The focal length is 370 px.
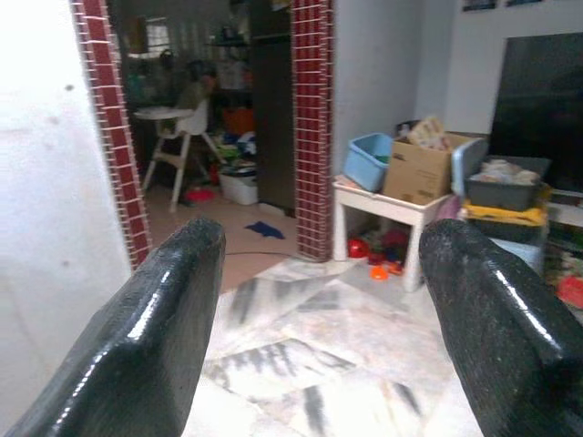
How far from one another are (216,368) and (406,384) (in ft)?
2.006

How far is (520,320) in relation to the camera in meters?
0.061

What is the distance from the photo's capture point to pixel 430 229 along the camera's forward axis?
0.317 feet

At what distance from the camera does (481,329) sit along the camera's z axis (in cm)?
7.0

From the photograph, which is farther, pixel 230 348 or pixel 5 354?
pixel 230 348

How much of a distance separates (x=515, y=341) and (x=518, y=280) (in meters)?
0.012

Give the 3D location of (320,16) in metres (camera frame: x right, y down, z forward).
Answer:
(0.110, -0.783, 1.458)

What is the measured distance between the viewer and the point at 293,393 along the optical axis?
3.654 feet

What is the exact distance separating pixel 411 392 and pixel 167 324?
1.239 m

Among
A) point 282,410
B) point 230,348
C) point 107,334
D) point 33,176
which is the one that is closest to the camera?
point 107,334

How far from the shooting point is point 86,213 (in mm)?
956

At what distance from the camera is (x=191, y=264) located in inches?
2.87

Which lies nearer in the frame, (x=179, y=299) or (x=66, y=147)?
(x=179, y=299)

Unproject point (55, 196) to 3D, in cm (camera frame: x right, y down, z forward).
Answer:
(-58.5, -4.2, 89.9)

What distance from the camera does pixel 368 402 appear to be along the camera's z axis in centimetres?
108.2

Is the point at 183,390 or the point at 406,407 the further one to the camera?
the point at 406,407

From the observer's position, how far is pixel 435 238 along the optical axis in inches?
3.64

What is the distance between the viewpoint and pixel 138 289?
0.064m

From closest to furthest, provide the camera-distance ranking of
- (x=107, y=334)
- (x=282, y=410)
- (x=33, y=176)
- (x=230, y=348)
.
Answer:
(x=107, y=334) < (x=33, y=176) < (x=282, y=410) < (x=230, y=348)

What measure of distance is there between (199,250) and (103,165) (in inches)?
39.75

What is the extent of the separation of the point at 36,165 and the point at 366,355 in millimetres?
1120

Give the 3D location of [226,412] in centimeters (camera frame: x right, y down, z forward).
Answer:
(-19.1, 57.5, 105.2)

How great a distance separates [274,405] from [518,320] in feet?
3.800
